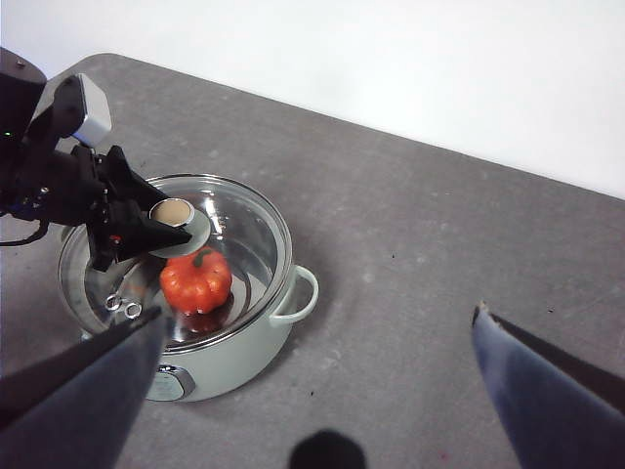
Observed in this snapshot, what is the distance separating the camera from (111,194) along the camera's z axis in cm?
40.5

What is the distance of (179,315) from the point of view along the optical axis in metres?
0.54

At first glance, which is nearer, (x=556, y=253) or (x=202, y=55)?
(x=556, y=253)

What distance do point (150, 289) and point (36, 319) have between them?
148mm

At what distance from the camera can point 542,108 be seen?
2.338 ft

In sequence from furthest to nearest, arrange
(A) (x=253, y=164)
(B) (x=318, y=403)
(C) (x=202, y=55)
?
(C) (x=202, y=55), (A) (x=253, y=164), (B) (x=318, y=403)

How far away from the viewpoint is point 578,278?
2.133 feet

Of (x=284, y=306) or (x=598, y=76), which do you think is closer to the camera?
(x=284, y=306)

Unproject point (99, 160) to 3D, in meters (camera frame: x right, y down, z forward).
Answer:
(-0.201, -0.066, 0.402)

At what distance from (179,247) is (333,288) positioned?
0.807 ft

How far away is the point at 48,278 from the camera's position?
1.993 ft

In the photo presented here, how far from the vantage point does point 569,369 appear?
93mm

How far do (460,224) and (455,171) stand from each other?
0.13m

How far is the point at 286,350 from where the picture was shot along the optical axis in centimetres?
55.5

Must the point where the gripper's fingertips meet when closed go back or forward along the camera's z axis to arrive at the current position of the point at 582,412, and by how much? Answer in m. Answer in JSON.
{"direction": "back", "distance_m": 0.048}

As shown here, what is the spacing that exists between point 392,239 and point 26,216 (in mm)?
480

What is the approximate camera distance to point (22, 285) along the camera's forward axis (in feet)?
1.96

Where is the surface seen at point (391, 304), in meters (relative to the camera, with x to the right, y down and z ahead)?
(0.098, 0.099, 0.609)

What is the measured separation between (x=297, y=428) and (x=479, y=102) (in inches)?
23.10

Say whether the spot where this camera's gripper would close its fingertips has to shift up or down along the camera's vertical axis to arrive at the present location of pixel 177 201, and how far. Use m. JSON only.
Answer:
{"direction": "up", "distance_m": 0.058}

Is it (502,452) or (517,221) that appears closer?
(502,452)

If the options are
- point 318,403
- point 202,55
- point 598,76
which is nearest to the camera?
point 318,403

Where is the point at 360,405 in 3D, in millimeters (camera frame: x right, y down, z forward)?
(47, 202, 514)

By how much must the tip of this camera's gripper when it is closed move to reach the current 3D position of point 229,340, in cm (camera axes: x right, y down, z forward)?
(-8.6, 7.7, 28.9)

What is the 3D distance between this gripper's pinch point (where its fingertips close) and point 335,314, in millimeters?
468

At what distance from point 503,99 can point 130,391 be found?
2.477 ft

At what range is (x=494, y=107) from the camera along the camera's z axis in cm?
74.3
